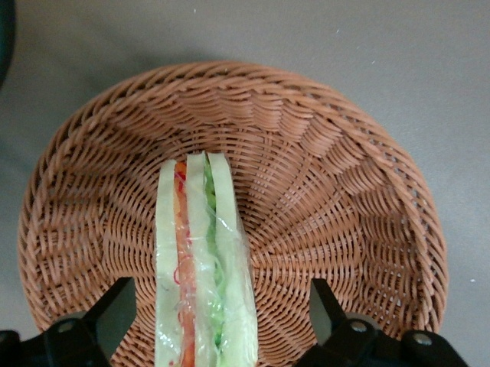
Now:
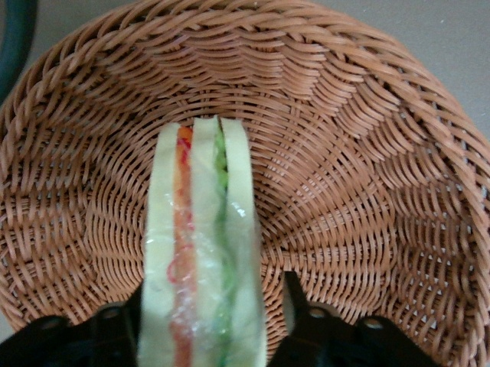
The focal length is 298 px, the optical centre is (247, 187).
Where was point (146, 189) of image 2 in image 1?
[153, 215]
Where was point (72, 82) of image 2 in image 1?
[91, 137]
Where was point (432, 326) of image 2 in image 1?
[398, 304]
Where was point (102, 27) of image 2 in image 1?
[114, 95]
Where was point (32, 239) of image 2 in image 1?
[60, 266]
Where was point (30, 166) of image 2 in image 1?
[58, 205]
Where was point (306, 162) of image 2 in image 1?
[281, 180]
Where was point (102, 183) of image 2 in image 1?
[116, 213]
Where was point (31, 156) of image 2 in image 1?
[59, 197]
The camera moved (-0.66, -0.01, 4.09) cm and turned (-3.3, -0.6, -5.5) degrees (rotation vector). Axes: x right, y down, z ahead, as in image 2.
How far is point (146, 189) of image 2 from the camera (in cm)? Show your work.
In image 1: (153, 215)
Lens distortion: small
Corrected for the turn = (153, 215) rotated by (3.3, 0.6, 5.5) degrees = (155, 189)
Parallax in x = 155 − 146 = 9 px, too small to triangulate
Estimated depth ≈ 19.7 cm
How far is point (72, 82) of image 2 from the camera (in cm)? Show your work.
In image 1: (91, 137)
Lens distortion: small
Corrected for the turn = (91, 137) rotated by (3.3, 0.6, 5.5) degrees = (99, 105)
Parallax in x = 99 − 72 = 27 px
Pixels from centre = 99 − 247 = -148 px
Depth = (focal length × move right − pixels from centre × move ahead) / parallax = (298 × (-0.66) − (-148) × 4.09) / 27 = (-196.68 − (-605.32)) / 27 = 408.64 / 27 = 15.1 cm
